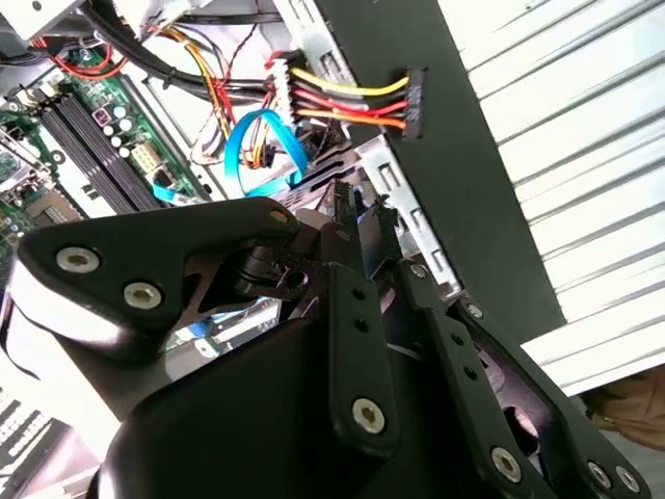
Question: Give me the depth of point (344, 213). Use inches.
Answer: 5.5 inches

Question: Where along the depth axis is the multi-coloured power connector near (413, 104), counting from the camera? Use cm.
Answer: 13.9 centimetres

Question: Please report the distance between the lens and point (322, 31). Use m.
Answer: 0.145 metres

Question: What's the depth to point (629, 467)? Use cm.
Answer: 8.4 centimetres

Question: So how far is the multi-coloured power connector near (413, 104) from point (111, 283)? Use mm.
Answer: 110 millimetres

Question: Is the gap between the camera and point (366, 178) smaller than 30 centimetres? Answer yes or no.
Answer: yes

